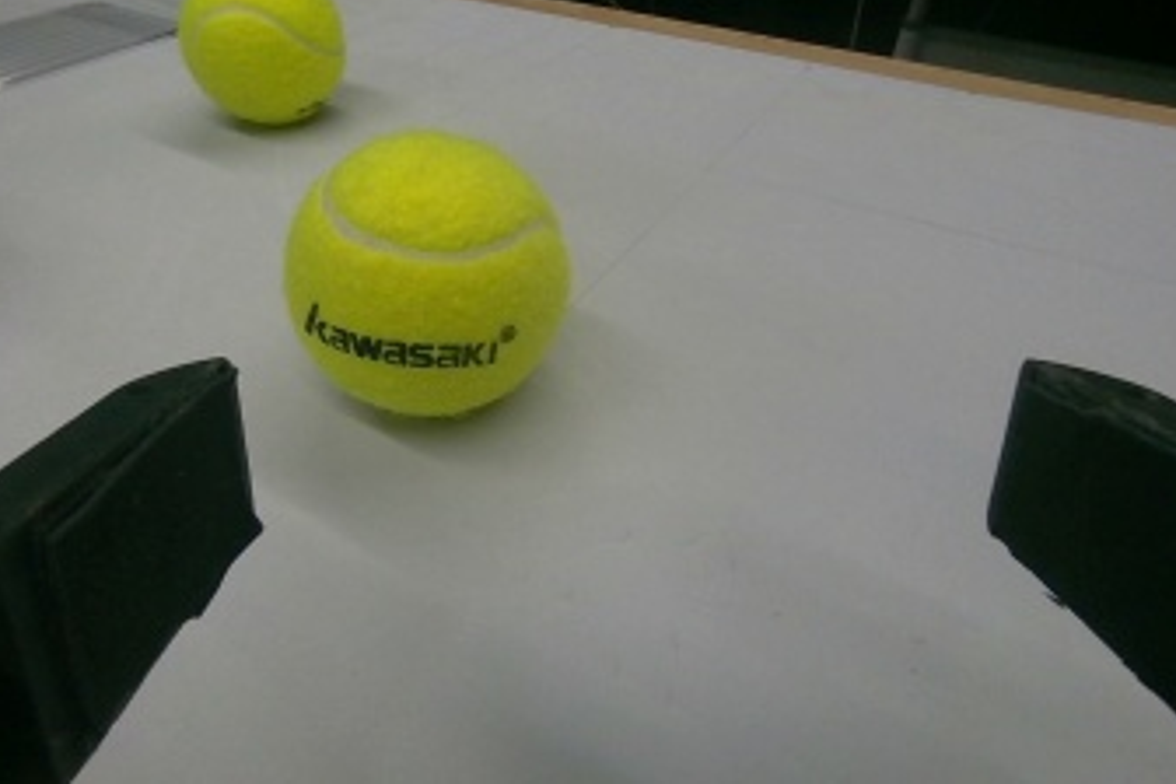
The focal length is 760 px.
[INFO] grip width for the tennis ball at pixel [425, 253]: 6.0 cm.
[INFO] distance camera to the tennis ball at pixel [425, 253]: 15.5 cm.
